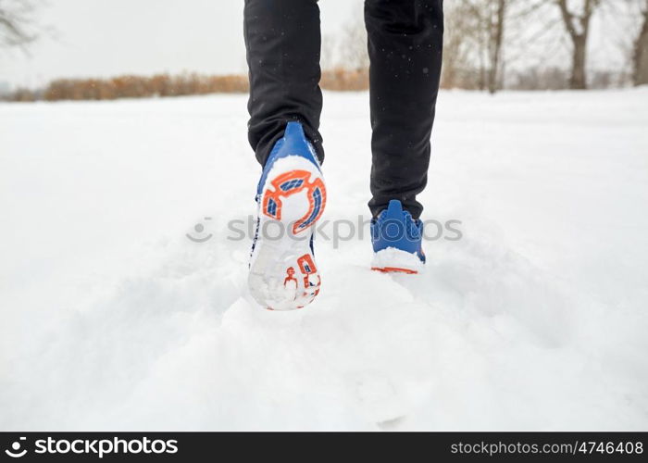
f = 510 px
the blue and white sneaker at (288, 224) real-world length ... 28.0 centimetres
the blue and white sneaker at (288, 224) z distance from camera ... 75.8 centimetres
